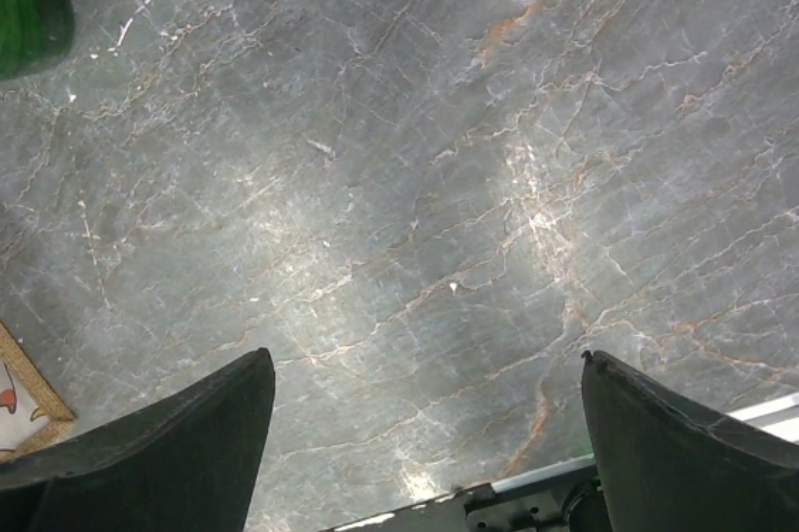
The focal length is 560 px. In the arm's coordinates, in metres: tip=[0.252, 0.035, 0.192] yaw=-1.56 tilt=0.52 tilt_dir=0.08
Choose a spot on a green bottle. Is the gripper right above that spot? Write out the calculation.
Green bottle: at (27, 26)
Where the gripper would land: (439, 221)
Gap right in the picture ≈ -0.185 m
Gap up in the picture ≈ 0.097 m
Picture right, in the arm's axes = (cos(yaw), sin(yaw)) = (cos(-1.56), sin(-1.56)) = (0.011, -1.000)
Picture up, in the arm's axes = (-sin(yaw), cos(yaw)) = (1.000, 0.011)
Move = gap right × picture right + gap up × picture up = -0.185 × (0.011, -1.000) + 0.097 × (1.000, 0.011) = (0.095, 0.186) m
New position = tip + move = (0.252, 0.035) + (0.095, 0.186) = (0.347, 0.221) m
Distance to move = √(0.095² + 0.186²) = 0.209 m
Lined up (within 0.02 m)? 0.209 ≥ 0.02, so no
